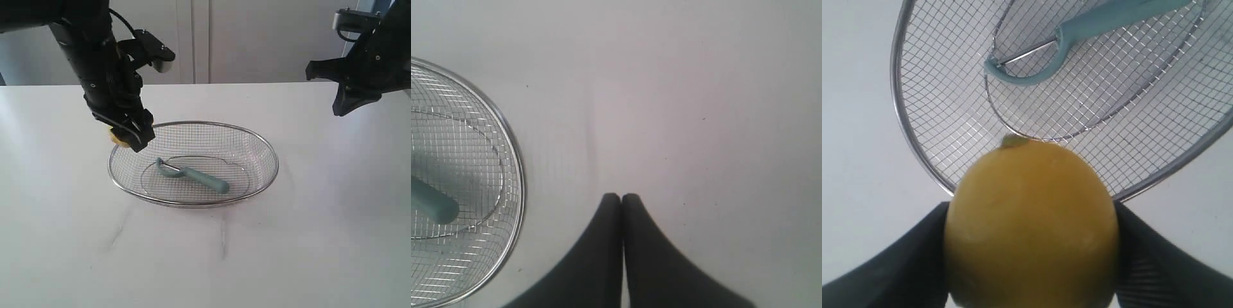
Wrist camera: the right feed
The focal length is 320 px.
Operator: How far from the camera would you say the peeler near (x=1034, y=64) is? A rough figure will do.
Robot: 0.26 metres
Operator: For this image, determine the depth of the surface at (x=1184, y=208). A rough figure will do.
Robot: 0.26 metres
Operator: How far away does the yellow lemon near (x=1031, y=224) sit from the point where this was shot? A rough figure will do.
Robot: 0.08 metres
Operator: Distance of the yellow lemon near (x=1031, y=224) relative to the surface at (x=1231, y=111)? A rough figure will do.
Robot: 0.17 metres
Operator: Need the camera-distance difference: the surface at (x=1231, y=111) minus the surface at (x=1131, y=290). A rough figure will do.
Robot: 0.10 metres
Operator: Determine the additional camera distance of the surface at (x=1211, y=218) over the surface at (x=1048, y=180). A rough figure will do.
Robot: 0.17 metres
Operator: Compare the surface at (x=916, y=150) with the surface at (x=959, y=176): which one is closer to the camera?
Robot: the surface at (x=916, y=150)
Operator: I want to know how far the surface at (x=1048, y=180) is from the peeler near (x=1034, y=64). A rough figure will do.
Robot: 0.18 metres
